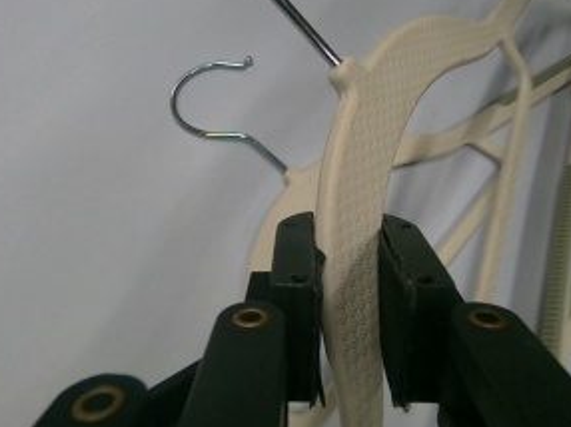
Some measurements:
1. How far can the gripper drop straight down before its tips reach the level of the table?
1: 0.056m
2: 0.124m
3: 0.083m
1
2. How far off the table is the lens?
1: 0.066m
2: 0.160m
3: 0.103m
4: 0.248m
2
